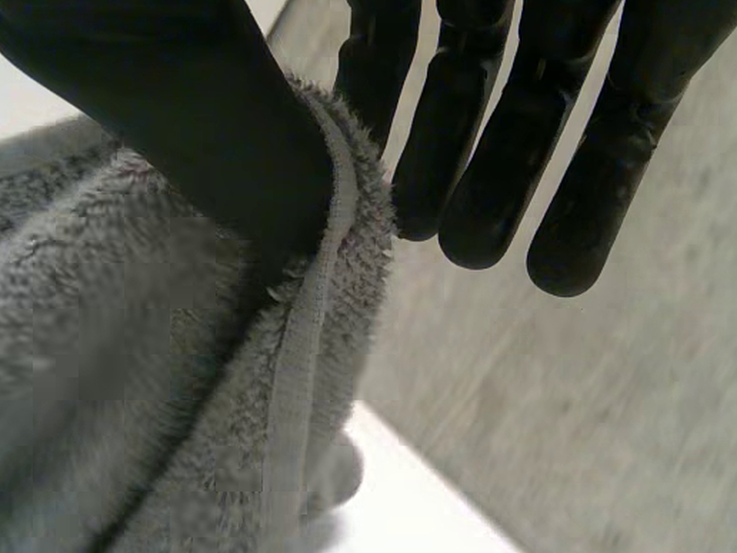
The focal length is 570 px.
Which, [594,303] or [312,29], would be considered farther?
[312,29]

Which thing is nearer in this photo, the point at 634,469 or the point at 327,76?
the point at 634,469

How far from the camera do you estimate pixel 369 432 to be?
645 mm

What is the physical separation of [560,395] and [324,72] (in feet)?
1.81

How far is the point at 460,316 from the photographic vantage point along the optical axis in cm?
66.0

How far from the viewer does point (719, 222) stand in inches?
21.12

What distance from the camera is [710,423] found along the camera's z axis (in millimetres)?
516

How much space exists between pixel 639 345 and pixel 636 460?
11.5cm

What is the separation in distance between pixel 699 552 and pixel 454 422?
267mm

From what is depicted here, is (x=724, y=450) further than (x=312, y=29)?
No

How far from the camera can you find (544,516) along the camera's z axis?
1.904 feet

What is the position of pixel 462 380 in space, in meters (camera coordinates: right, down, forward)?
(0.109, 0.121, 0.648)

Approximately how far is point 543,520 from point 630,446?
0.398 ft

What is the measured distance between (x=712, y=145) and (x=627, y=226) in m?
0.11

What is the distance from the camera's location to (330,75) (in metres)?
0.81

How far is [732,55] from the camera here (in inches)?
21.69

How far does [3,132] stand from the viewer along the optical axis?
701 millimetres

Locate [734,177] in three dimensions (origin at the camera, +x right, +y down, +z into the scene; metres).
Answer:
(0.360, -0.097, 0.535)

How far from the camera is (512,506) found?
1.965 feet

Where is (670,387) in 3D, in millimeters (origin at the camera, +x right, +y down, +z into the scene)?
(297, 110, 538)

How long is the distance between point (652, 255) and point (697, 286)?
2.08 inches
